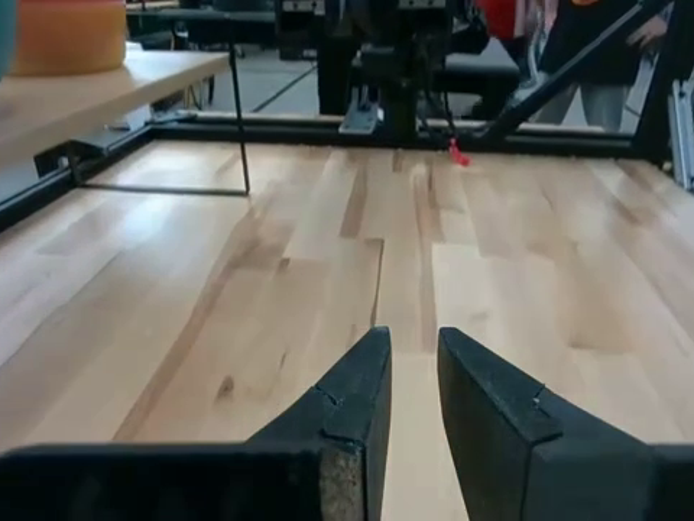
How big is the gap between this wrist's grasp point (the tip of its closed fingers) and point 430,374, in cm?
19.7

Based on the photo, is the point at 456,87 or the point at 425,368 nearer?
the point at 425,368

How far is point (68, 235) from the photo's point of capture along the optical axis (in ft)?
1.499

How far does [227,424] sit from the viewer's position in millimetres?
264

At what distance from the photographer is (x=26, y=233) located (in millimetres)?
460

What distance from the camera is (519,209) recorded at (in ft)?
1.657

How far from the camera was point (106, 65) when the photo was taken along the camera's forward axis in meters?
0.366

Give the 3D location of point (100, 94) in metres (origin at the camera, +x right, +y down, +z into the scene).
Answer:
(-0.153, -0.103, 0.299)

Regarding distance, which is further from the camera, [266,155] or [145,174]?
[266,155]

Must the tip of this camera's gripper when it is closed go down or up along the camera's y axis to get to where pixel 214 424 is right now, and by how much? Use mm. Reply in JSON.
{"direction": "down", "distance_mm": 72}

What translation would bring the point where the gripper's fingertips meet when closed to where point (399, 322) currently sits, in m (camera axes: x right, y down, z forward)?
(0.023, 0.025, 0.231)

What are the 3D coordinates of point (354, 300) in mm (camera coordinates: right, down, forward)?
(7, 31, 364)

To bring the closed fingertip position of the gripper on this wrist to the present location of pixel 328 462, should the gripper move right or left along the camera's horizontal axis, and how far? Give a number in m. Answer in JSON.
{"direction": "left", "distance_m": 0.018}

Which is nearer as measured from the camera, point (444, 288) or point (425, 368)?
point (425, 368)

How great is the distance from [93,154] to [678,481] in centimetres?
68.6

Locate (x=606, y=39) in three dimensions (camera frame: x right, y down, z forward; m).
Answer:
(0.339, -0.288, 0.591)

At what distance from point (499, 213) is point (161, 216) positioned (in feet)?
1.161

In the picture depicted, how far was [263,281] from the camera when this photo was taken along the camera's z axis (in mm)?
388

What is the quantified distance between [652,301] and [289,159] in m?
0.463

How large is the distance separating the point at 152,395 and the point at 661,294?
0.382 m

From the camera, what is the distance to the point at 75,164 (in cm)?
57.0

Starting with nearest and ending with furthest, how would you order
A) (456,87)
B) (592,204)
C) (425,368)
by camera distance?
1. (425,368)
2. (592,204)
3. (456,87)

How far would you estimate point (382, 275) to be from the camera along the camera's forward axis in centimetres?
39.2

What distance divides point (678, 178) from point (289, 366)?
22.12 inches

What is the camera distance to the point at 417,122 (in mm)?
690

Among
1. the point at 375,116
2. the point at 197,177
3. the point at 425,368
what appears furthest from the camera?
the point at 375,116

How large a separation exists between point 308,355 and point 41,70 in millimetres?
276
